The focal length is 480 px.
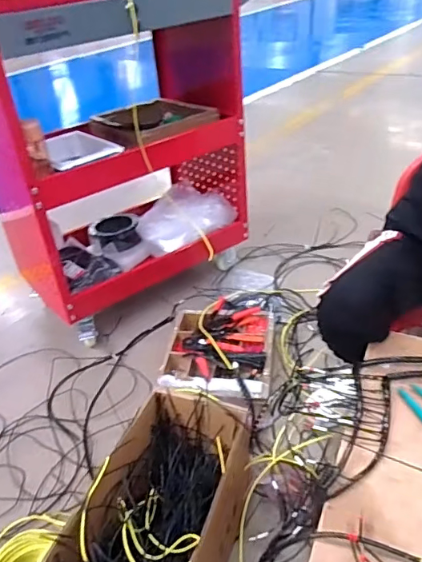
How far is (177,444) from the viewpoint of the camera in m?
0.971

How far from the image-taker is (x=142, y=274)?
1.487 meters

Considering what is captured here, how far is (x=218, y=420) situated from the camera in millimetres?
929

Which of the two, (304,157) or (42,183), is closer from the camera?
(42,183)

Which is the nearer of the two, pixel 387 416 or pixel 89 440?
pixel 387 416

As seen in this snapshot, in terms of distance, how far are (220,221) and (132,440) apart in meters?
0.878

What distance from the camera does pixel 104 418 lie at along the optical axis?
118.6 centimetres

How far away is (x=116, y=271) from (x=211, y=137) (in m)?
0.490

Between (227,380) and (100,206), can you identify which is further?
(100,206)

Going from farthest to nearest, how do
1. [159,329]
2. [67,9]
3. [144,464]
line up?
1. [159,329]
2. [67,9]
3. [144,464]

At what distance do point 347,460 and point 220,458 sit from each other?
280 millimetres

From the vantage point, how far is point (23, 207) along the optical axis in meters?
1.586

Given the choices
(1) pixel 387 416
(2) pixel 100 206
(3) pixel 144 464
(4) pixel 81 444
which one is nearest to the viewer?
(1) pixel 387 416

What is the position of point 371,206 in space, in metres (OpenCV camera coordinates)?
(0.752, -0.349, 2.316)

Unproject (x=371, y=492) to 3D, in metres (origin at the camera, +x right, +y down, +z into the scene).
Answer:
(0.229, 0.302, 0.694)

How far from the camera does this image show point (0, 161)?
1.506 meters

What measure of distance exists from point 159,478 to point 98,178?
2.508 feet

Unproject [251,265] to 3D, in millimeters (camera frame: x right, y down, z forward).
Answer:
(141, -54, 1729)

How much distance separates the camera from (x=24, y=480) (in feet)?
3.495

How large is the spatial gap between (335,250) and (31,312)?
3.779ft

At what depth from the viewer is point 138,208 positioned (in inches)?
70.96

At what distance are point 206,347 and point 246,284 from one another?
1.480 ft

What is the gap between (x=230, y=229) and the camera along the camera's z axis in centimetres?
160.5
